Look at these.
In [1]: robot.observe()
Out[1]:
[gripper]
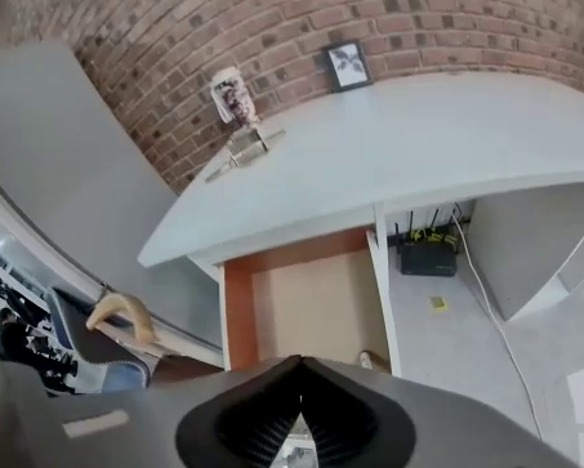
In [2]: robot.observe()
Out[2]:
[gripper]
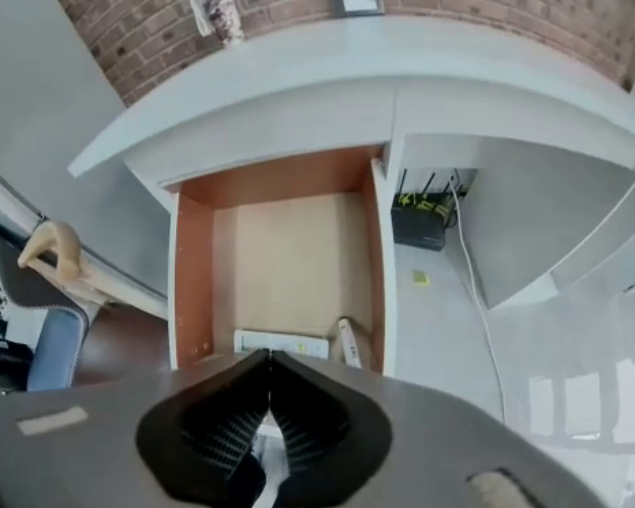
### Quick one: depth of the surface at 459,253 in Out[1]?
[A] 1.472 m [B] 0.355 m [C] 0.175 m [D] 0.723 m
[D]

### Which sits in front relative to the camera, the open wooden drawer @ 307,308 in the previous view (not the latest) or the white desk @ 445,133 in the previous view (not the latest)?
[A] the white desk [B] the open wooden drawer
[A]

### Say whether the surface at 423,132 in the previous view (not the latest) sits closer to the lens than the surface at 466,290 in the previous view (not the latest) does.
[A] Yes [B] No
[A]

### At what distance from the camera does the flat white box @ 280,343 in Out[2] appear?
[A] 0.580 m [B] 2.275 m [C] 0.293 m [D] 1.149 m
[C]

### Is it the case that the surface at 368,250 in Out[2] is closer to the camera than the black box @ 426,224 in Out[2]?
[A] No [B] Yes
[B]

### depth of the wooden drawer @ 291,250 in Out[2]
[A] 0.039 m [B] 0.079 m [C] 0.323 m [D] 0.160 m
[C]

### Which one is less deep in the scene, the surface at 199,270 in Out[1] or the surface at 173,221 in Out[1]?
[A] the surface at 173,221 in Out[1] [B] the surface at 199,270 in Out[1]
[A]

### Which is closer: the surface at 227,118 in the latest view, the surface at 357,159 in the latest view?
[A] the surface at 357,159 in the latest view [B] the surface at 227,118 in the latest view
[B]

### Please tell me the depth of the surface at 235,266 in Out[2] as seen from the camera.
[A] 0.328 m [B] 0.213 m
[A]

